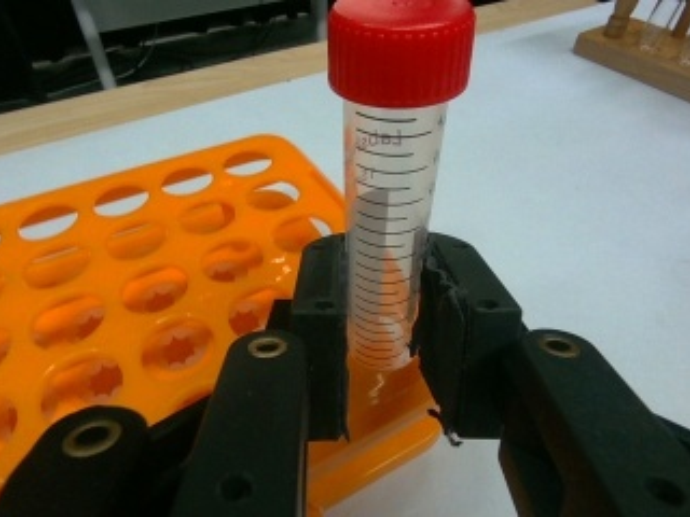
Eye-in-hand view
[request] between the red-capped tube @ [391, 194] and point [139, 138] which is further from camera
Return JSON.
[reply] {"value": "point [139, 138]"}
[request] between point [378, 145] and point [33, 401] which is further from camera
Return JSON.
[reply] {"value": "point [33, 401]"}
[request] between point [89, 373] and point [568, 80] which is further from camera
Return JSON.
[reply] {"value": "point [568, 80]"}
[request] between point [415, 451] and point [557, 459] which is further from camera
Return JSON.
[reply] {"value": "point [415, 451]"}
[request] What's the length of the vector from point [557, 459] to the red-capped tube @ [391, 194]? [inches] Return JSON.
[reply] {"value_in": 1.7}
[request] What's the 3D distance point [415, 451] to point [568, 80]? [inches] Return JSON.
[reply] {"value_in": 12.2}
